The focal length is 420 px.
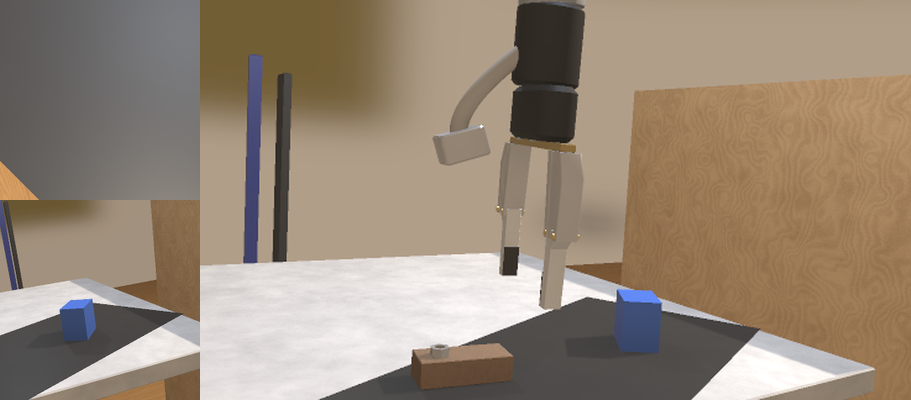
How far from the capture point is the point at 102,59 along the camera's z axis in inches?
8.70

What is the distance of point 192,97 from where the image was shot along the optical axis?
22.7 centimetres

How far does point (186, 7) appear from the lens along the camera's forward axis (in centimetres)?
20.6

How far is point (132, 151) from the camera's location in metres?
0.244
